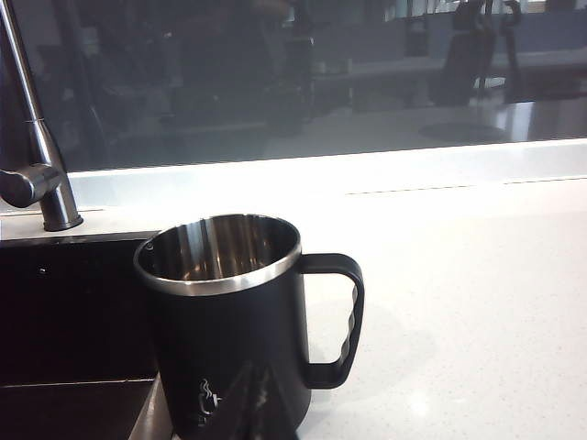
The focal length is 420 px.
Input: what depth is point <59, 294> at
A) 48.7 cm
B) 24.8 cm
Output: A) 48.7 cm
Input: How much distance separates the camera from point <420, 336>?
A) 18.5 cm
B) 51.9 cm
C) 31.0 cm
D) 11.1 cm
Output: C) 31.0 cm
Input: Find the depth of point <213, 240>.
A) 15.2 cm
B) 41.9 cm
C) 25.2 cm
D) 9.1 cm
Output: C) 25.2 cm
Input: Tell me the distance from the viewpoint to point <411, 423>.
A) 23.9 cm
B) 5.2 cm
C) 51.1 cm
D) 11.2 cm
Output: A) 23.9 cm
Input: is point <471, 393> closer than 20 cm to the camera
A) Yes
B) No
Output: B) No
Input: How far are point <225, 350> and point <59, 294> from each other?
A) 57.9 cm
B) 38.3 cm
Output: B) 38.3 cm
